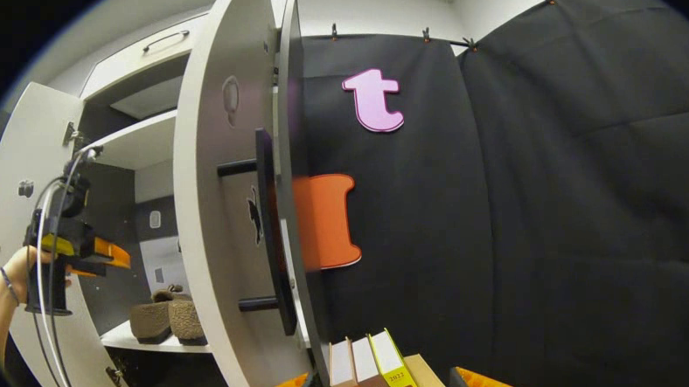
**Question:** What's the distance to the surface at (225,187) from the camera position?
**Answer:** 19.0 cm

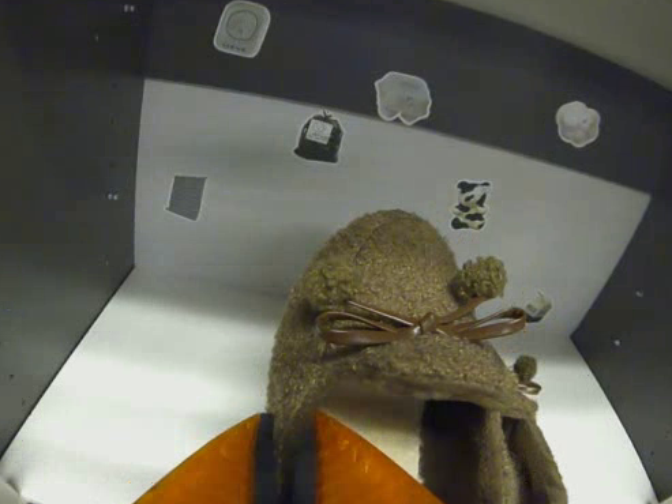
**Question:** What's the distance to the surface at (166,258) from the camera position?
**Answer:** 41.2 cm

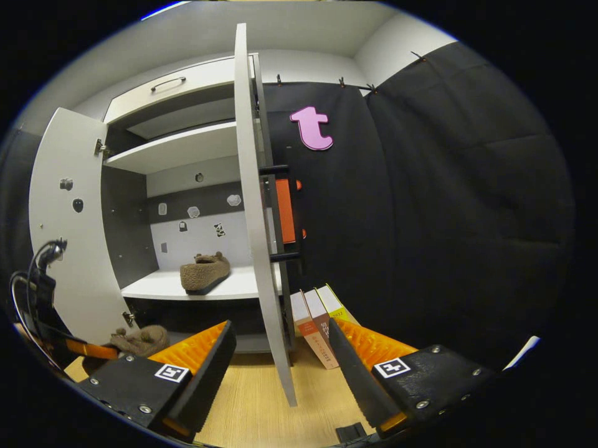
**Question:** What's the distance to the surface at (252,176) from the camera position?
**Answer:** 16.4 cm

